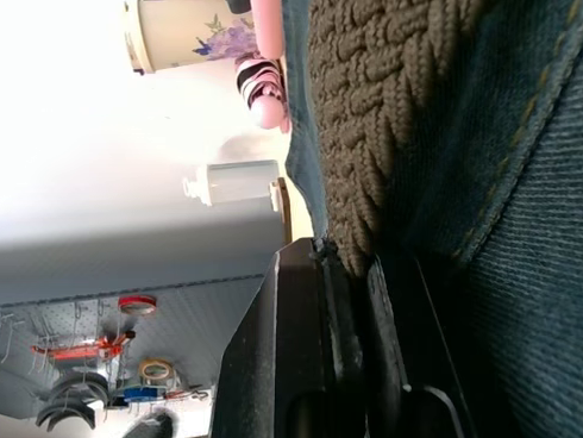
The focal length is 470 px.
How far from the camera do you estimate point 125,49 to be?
669 millimetres

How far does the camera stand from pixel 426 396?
2.20 inches

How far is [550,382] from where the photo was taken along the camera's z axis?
0.207ft

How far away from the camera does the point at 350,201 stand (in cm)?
8.0

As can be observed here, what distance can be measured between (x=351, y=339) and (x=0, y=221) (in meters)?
1.070

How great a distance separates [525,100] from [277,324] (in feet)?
0.156

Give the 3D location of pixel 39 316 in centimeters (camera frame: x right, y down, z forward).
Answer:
(-59.5, 22.9, 113.3)

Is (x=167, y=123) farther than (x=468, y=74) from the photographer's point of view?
Yes

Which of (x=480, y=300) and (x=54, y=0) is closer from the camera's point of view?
(x=480, y=300)

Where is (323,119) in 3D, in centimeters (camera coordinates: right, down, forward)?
(0.6, -1.8, 8.7)

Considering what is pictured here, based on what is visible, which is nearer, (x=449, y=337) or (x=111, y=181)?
(x=449, y=337)

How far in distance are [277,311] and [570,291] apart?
42 mm

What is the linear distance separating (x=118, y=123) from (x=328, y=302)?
792 millimetres

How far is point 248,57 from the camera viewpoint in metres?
0.632

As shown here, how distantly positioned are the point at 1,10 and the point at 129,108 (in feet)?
0.665

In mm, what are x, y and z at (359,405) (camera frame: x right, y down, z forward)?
(9, 25, 61)

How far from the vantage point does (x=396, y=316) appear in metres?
0.065

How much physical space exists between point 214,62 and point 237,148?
0.187 meters

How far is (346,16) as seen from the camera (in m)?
0.078

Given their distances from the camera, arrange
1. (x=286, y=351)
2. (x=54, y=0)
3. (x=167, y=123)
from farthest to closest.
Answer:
(x=167, y=123) → (x=54, y=0) → (x=286, y=351)

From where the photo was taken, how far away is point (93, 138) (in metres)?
0.812

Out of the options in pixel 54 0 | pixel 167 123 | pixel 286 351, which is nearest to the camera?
pixel 286 351

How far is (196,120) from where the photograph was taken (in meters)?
0.793
